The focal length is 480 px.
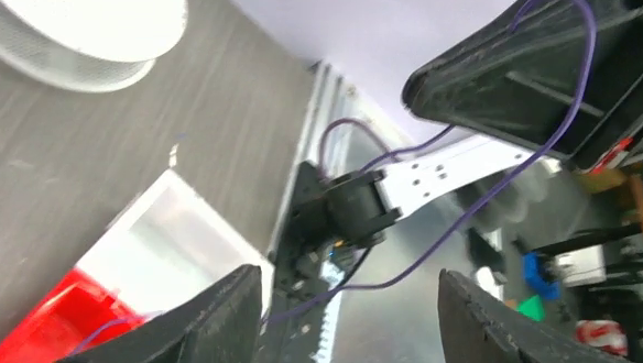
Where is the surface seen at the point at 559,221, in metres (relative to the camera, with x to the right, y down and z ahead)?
(2.081, 0.347, 3.986)

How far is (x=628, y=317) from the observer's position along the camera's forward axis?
334.1cm

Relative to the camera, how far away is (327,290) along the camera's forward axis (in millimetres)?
629

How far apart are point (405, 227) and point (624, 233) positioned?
10.247 ft

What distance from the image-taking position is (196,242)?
484 mm

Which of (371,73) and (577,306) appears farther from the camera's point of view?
(577,306)

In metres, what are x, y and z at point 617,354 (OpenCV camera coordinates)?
(2.123, 1.241, 3.170)

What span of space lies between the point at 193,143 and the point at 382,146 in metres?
0.375

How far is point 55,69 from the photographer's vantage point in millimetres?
486

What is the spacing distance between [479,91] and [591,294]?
4.277m

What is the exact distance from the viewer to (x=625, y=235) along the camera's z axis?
126.27 inches

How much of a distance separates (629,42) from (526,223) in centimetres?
354.5

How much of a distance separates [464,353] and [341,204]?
0.432m

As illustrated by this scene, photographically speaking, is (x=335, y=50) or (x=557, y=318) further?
(x=557, y=318)

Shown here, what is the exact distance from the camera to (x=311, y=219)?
0.597 meters

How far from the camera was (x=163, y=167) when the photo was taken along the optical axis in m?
0.531

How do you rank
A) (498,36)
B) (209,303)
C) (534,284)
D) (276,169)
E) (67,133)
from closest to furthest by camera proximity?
(209,303) < (498,36) < (67,133) < (276,169) < (534,284)

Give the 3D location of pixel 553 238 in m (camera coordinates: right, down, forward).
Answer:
(1.898, 0.461, 3.734)

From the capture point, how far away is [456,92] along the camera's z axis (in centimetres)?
16.9

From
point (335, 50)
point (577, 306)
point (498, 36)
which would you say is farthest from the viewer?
point (577, 306)

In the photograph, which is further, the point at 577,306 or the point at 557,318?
the point at 577,306

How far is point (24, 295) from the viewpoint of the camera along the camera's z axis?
39.6cm

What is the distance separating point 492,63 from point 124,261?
40.2 cm
